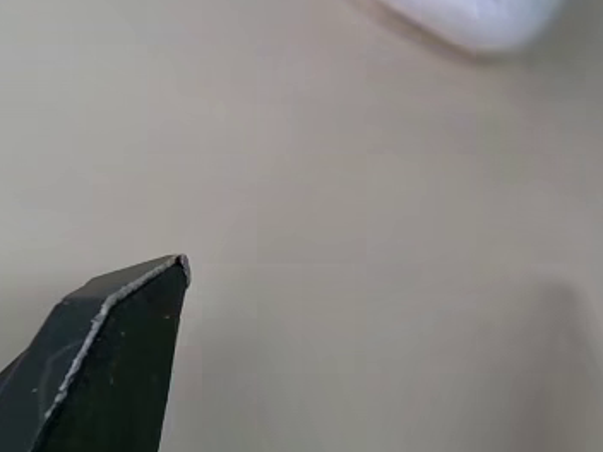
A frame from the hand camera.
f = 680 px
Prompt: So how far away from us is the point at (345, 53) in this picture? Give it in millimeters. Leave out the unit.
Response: 138

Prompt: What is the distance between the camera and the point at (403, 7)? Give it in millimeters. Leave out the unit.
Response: 142

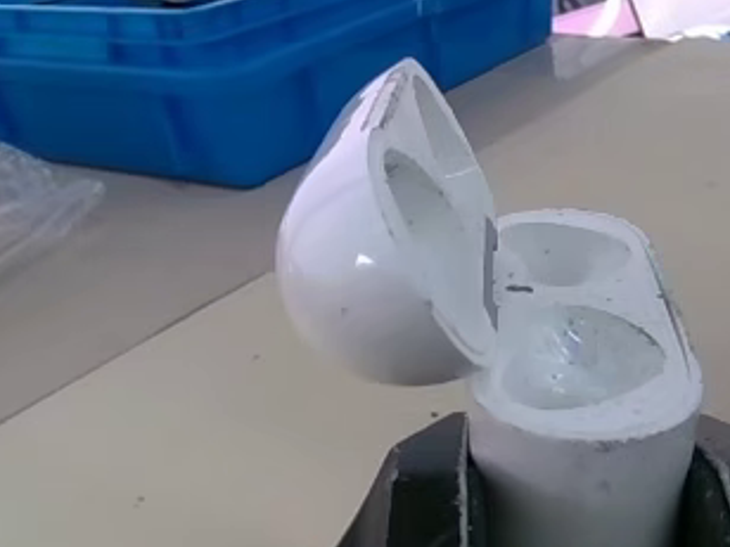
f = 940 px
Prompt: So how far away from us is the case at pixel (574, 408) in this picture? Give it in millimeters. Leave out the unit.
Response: 72

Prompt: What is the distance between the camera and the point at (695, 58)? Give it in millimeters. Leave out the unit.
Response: 613

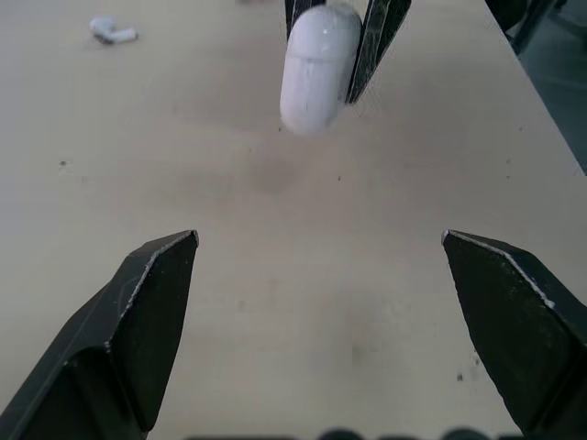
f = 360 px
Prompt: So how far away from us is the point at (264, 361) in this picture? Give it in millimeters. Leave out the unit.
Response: 127

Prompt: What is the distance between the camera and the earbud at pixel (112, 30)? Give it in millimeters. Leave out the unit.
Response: 247

